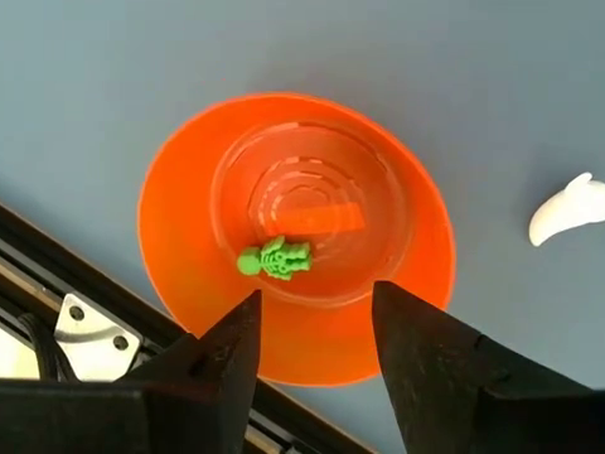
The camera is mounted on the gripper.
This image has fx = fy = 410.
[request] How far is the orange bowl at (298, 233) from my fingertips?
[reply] 0.083 metres, roughly.
